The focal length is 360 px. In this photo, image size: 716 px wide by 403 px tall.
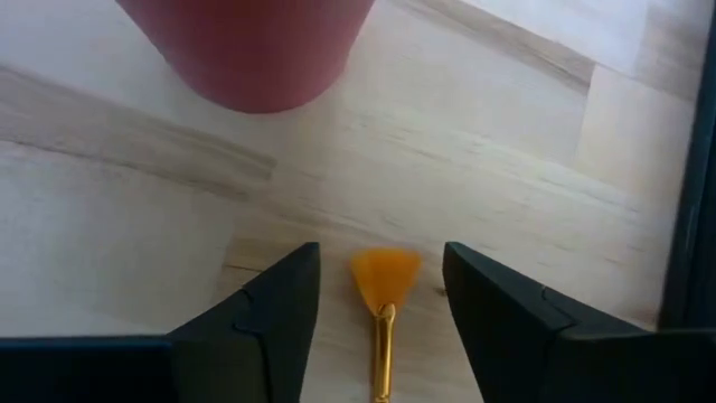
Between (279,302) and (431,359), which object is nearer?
(279,302)

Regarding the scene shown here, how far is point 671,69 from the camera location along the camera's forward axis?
0.14m

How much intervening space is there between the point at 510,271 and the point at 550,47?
8.8cm

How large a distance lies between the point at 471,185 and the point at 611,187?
0.176ft

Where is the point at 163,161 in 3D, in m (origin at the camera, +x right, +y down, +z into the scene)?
(-0.053, -0.010, 0.101)

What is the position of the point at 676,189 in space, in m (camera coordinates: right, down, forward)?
(0.117, -0.003, 0.132)

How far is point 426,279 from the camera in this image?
0.11m

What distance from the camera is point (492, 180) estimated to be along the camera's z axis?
0.12 m

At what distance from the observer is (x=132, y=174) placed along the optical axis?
0.10 metres

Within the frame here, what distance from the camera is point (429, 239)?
0.11 metres

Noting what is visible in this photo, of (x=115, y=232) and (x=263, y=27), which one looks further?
(x=115, y=232)

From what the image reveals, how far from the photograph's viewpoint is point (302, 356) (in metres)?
0.08

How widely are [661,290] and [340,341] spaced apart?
0.12 metres

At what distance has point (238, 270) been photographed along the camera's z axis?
102 millimetres

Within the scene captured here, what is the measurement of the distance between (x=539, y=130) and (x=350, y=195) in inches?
2.73

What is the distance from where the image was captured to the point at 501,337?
2.92 inches

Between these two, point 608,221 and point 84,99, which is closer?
point 84,99
